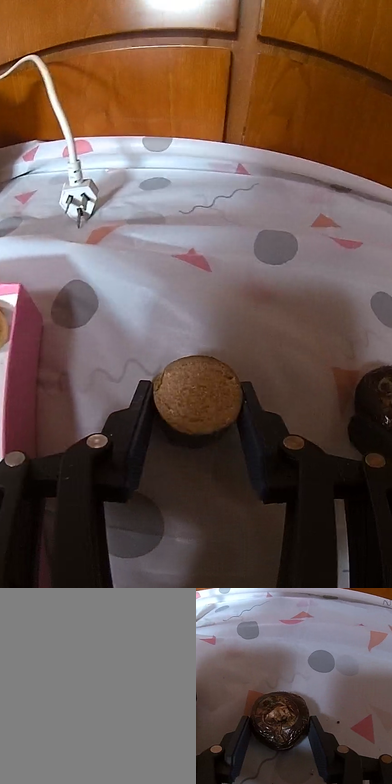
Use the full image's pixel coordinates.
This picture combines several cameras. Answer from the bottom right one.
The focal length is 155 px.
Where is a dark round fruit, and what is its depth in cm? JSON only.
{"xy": [279, 721], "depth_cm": 10.3}
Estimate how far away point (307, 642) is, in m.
0.180
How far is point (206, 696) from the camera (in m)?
0.145
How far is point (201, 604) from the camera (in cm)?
30.3
